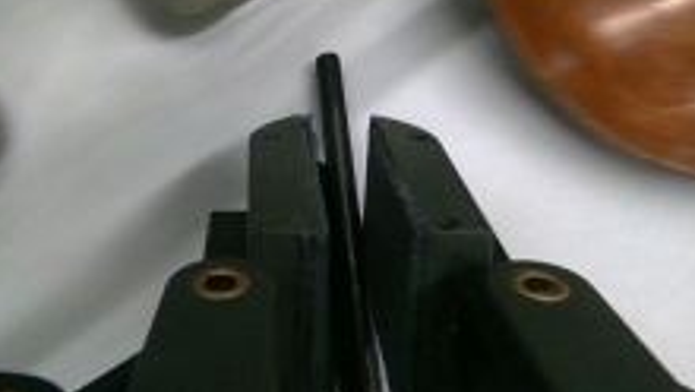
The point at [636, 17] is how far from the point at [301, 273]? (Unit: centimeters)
Somewhere around 7.7 cm.
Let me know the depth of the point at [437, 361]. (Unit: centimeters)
Looks like 8.1 cm.
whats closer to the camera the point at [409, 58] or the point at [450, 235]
The point at [450, 235], it seems.
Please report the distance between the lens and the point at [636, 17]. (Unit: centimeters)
Roughly 11.6 cm from the viewpoint.
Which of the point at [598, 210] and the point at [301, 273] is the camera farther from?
The point at [598, 210] is farther.
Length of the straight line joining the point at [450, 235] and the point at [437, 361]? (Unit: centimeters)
I'd say 1.6 cm.
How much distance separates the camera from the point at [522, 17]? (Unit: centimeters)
The depth is 11.4 cm.
